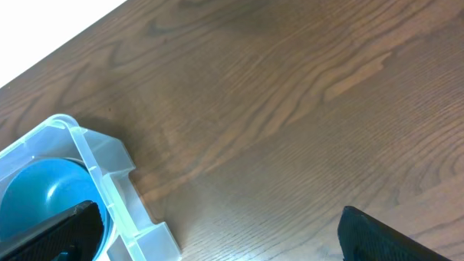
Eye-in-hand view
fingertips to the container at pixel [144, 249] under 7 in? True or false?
false
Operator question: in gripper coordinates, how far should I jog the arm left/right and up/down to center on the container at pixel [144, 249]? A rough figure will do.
9 cm to the left, 19 cm down
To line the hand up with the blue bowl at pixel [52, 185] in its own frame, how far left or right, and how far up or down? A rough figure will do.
26 cm to the left, 16 cm down
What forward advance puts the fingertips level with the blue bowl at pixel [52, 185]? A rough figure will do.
~24 cm
